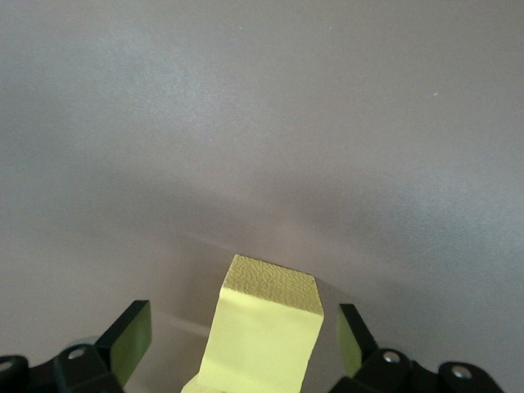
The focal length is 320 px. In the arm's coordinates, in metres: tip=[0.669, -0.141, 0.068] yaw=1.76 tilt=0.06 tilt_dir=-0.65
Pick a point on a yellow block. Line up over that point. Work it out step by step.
Yellow block: at (266, 332)
Going straight down, the gripper lands at: (246, 309)
Gap right in the image: about 0.011 m
Gap up in the image: about -0.014 m
Image right, in the arm's axes = (cos(yaw), sin(yaw)) = (cos(1.76), sin(1.76)) = (-0.188, 0.982)
Image up, in the arm's axes = (-sin(yaw), cos(yaw)) = (-0.982, -0.188)
Move = gap right * image right + gap up * image up = 0.011 * (-0.188, 0.982) + (-0.014) * (-0.982, -0.188) = (0.012, 0.013) m
Goal = tip + move = (0.669, -0.141) + (0.012, 0.013) = (0.681, -0.128) m
Distance to move = sqrt(0.012^2 + 0.013^2) = 0.018 m
Lined up to begin with (within 0.02 m)? 0.018 < 0.02, so yes
